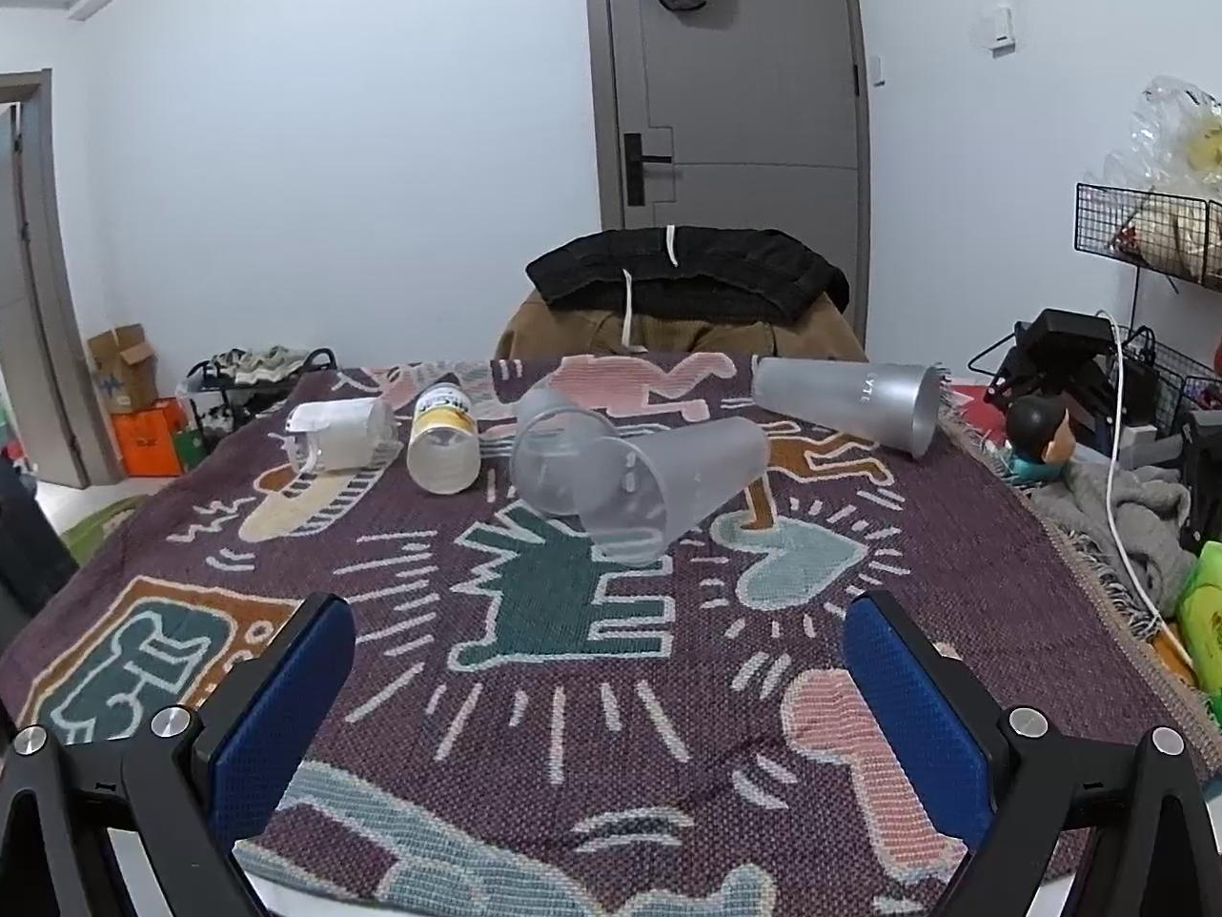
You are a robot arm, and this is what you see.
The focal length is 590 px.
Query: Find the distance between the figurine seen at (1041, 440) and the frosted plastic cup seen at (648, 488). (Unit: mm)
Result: It's about 338 millimetres.
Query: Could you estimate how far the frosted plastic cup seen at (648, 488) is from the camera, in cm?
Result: Depth: 36.7 centimetres.
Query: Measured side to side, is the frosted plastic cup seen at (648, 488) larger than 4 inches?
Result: no
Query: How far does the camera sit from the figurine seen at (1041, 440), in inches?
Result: 15.2 inches, roughly.
